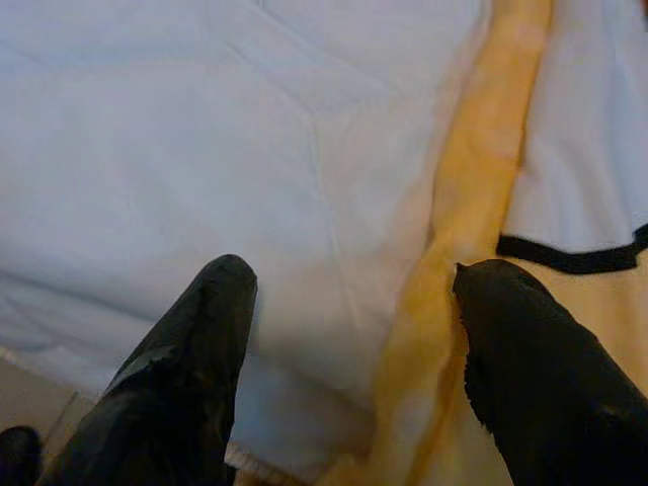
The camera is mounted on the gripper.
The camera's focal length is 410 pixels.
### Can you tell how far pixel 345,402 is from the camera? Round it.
11 cm.

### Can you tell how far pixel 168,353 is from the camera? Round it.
6 cm.

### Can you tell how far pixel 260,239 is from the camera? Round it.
12 cm.

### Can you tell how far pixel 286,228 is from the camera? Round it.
12 cm.

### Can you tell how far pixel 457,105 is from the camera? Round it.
14 cm.

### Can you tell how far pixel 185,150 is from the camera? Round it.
13 cm.

